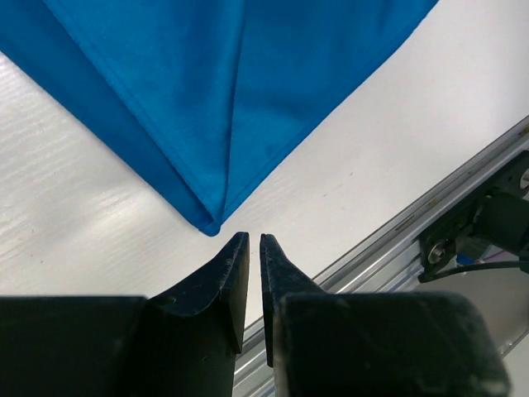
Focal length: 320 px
1. In gripper-forward terms, how far away is the cloth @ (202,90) from the tips (centimeters)?
8.1
2. Compute the lateral displacement of the cloth from the center of the fingertips. Use centimeters.
3.0 left
